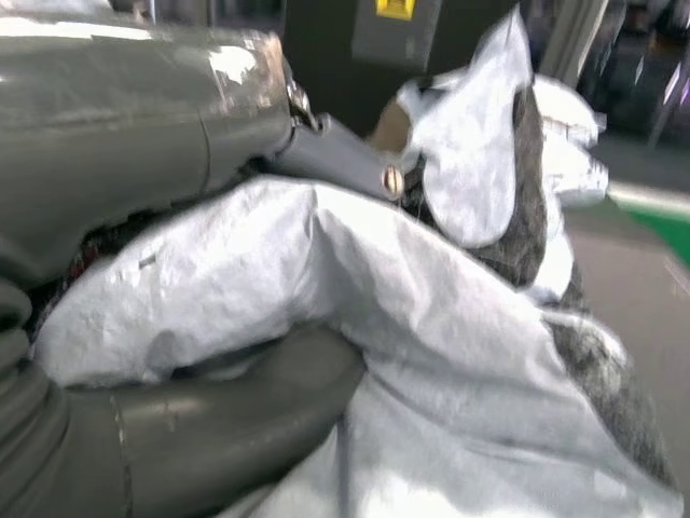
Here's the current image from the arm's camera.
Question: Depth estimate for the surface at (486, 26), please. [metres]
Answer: 0.272m or so.

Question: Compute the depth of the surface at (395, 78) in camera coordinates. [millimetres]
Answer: It's 296mm away.

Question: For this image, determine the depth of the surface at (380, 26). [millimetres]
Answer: It's about 282mm away.

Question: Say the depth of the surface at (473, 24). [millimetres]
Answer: 273mm.

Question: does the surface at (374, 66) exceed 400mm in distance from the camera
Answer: no

